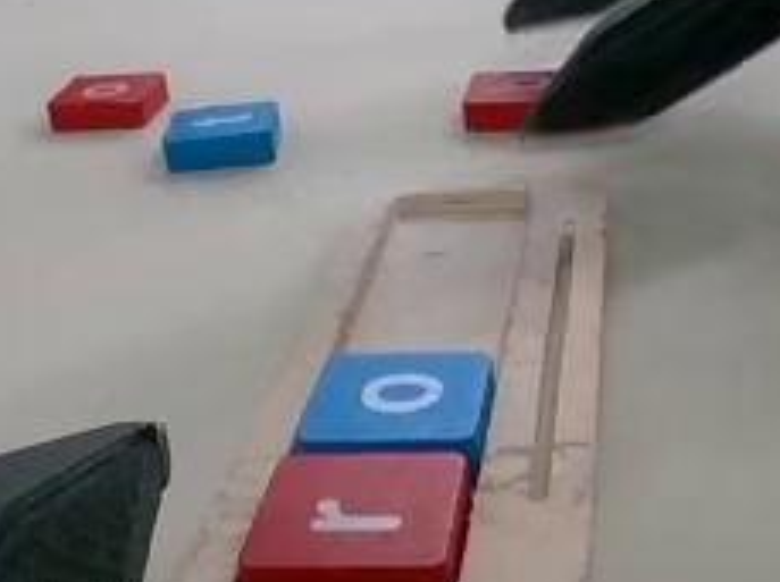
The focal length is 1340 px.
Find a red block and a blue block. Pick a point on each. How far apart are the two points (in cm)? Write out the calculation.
Red block: pixel (362, 532), depth ≈ 19.0 cm
Blue block: pixel (376, 403), depth ≈ 22.2 cm
Difference across the image ≈ 1.8 cm
Depth difference = 22.2 - 19.0 = 3.2 cm
Distance = sqrt(difference across the image^2 + depth difference^2) = sqrt(1.8^2 + 3.2^2) = 3.7 cm
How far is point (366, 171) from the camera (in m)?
0.358
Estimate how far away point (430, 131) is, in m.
0.386
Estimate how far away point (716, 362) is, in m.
0.252
